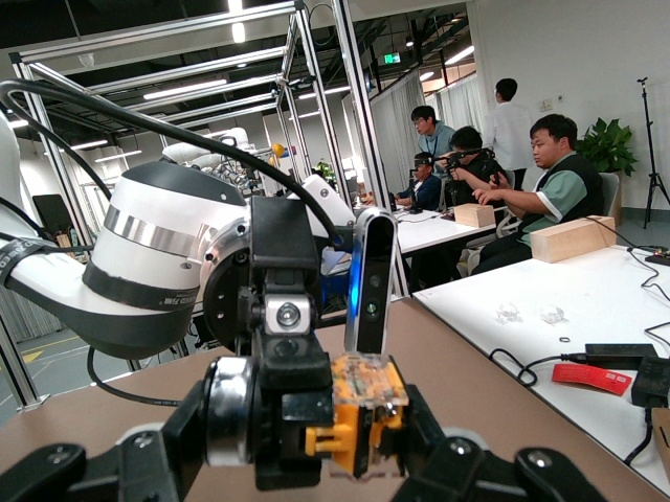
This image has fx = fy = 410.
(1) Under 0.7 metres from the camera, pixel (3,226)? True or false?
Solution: True.
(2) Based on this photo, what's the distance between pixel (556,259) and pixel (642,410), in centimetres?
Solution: ~76.2 centimetres.
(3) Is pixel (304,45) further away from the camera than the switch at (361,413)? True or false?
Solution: True.
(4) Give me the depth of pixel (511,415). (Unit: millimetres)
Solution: ~668 millimetres.
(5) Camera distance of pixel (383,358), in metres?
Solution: ~0.150 metres.
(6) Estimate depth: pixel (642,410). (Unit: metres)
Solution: ~0.615 metres.
